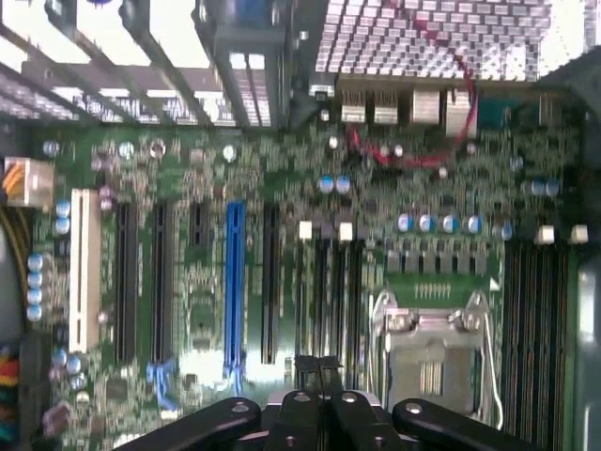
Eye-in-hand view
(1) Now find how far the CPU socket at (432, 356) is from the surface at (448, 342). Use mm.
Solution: 13 mm
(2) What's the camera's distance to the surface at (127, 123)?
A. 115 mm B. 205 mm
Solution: B. 205 mm
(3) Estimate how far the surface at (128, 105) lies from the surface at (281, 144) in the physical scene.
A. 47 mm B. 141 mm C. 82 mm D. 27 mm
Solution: C. 82 mm
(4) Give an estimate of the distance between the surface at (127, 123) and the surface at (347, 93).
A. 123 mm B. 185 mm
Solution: A. 123 mm
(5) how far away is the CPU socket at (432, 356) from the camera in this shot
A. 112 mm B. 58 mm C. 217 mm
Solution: C. 217 mm
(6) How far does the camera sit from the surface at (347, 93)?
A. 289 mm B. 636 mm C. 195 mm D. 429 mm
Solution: C. 195 mm
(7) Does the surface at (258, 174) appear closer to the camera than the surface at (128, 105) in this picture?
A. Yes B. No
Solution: B. No
